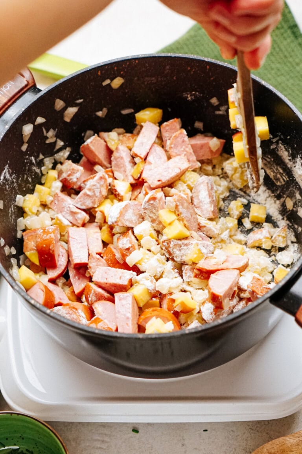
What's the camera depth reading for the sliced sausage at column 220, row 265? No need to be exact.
about 48 cm
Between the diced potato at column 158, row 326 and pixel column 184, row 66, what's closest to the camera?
the diced potato at column 158, row 326
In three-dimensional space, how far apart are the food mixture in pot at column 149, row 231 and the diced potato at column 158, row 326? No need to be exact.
about 9 cm
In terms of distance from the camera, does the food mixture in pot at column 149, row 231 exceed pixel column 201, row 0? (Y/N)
Y
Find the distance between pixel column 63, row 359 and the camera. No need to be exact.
about 49 cm
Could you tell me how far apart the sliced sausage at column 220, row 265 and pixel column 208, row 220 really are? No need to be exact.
about 6 cm
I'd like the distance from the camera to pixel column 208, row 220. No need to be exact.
about 53 cm
